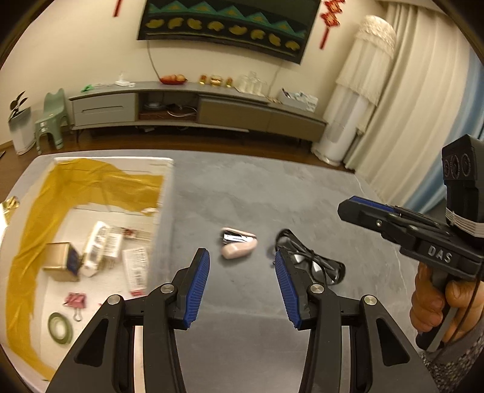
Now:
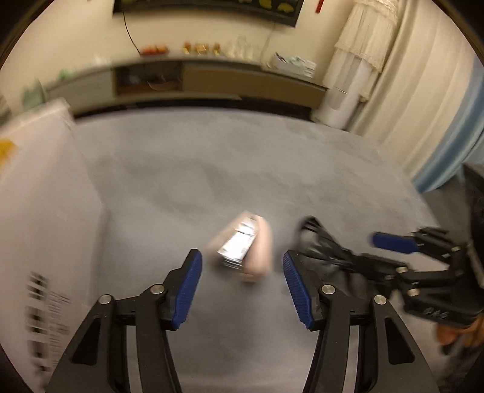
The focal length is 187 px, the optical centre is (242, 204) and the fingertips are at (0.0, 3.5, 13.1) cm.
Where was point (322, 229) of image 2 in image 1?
[294, 237]
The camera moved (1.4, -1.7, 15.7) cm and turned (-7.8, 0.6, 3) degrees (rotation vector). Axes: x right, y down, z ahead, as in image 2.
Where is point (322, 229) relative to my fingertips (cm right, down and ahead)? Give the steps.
Same point in image 1: (294, 237)
Lens distortion: small
With the camera's turn undone = (294, 237) rotated by (7.8, -0.6, -3) degrees = (292, 209)
Parallax in x = 292 - 322 = -30 px
Pixels from centre = 292 - 242 = 50 px
Depth = (focal length * move right - pixels from centre * move ahead) / parallax = (187 * 1.4 - 50 * 15.7) / (-30) = (261.8 - 785) / (-30) = -523.2 / (-30) = 17.4 cm
Right of the camera: about 8.1 cm
Down from the camera: about 2.5 cm
From the fingertips = (right, down, depth) - fingertips = (8.1, 2.5, 17.4) - (0.0, 3.5, 13.1) = (8.1, -1.0, 4.3) cm
Between the fingers? no
